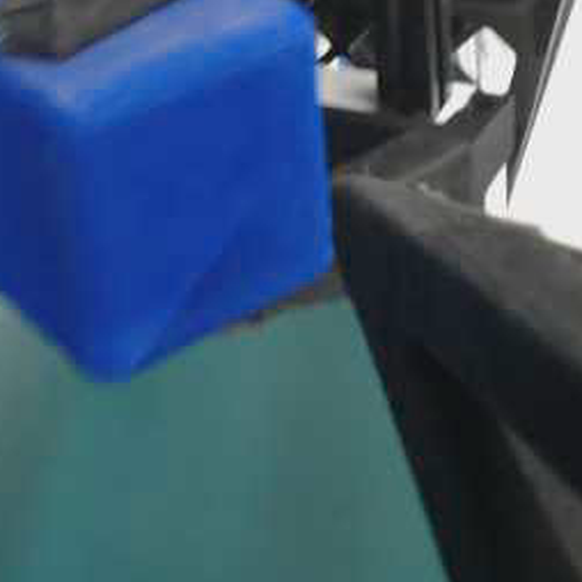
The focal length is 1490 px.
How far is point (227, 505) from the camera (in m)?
0.696
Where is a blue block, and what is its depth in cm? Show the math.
Location: (138, 182)
Endpoints: (118, 34), (148, 362)
Apparent span = √((148 - 118)² + (362 - 34)²) = 329 px
Physical span ≈ 4.0 cm
Depth = focal length · physical span / apparent span = 1490 · 4.0 / 329 = 18.1 cm
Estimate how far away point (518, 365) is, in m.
0.108
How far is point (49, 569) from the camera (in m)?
0.662
